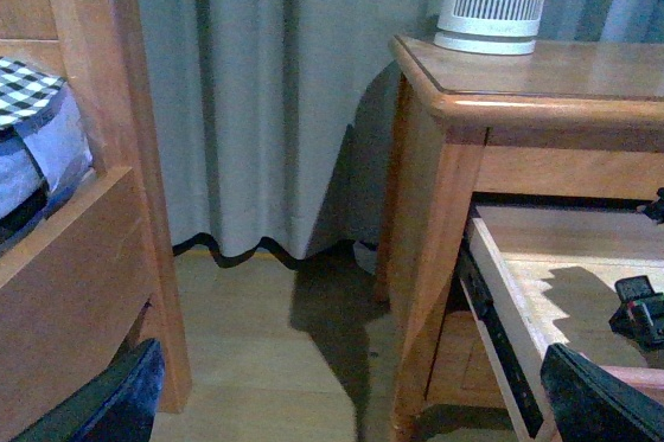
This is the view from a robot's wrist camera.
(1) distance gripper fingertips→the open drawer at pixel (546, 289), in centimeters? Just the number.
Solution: 33
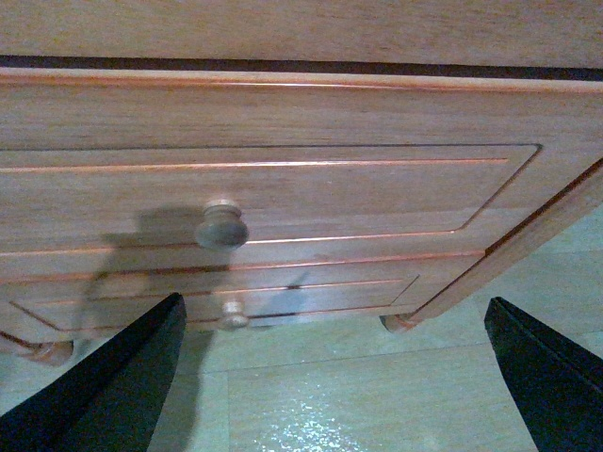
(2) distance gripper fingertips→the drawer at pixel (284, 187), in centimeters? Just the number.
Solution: 7
